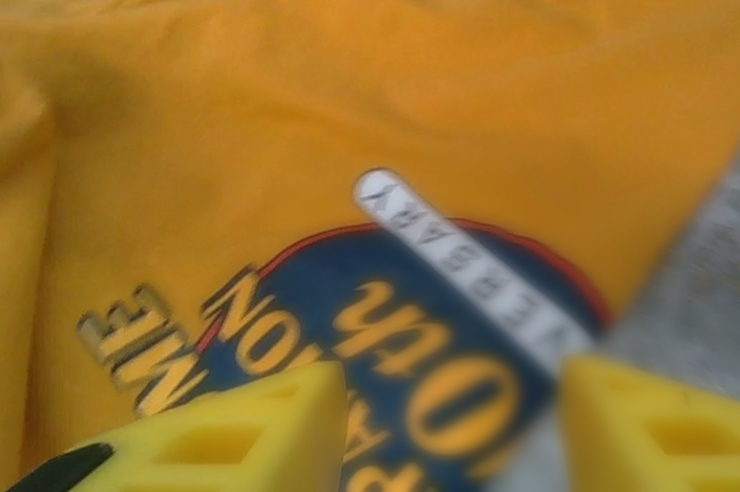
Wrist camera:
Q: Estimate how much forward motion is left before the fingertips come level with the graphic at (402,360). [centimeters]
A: Approximately 7.5 centimeters.
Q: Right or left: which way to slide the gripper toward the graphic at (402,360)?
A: Left, no doubt.
